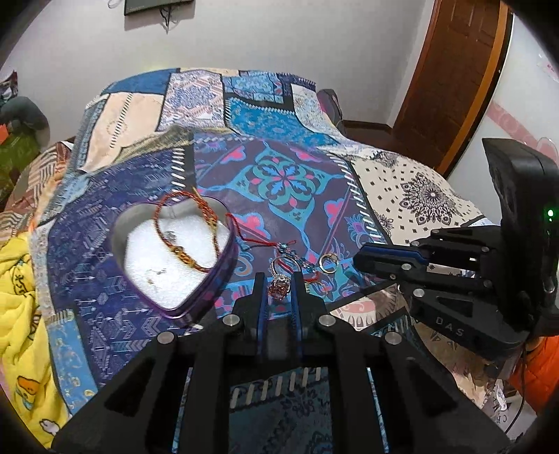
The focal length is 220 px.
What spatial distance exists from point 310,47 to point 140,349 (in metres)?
1.654

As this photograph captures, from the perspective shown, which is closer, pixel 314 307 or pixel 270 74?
pixel 314 307

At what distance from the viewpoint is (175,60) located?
87.5 cm

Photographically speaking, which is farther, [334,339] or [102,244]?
[102,244]

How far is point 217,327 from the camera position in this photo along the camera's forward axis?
0.073 meters

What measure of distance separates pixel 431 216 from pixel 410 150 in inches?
74.97

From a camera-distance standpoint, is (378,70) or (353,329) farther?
(378,70)

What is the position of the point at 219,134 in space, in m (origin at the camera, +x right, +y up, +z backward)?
(-0.089, 0.133, -0.285)

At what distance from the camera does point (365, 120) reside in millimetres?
1798

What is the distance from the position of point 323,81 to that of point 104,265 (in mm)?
1720

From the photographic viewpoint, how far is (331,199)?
9.15 inches

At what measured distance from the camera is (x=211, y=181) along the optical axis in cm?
21.1

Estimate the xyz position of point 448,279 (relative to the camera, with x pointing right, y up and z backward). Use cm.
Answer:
(10.6, -3.4, -10.1)

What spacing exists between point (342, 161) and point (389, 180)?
82mm

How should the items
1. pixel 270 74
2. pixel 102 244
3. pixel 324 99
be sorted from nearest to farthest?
1. pixel 102 244
2. pixel 270 74
3. pixel 324 99

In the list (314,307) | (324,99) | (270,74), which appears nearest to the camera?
(314,307)

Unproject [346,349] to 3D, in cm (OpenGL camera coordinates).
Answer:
(2.3, -4.3, -6.2)

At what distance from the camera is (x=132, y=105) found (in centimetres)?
38.9

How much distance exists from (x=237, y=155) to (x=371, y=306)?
21.0 cm

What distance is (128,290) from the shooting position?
0.441ft

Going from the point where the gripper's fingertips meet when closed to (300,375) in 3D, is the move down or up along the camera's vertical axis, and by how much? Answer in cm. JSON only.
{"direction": "down", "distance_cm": 6.8}

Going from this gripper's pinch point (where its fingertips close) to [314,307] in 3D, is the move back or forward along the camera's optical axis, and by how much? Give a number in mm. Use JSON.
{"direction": "back", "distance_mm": 40}

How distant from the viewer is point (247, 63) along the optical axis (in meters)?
1.069

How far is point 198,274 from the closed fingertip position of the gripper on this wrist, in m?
0.057

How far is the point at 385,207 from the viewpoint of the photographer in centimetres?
25.8

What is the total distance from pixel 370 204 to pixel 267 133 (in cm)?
32.6

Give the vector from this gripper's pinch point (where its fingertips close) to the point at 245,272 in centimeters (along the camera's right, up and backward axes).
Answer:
(-2.8, -0.4, -3.9)
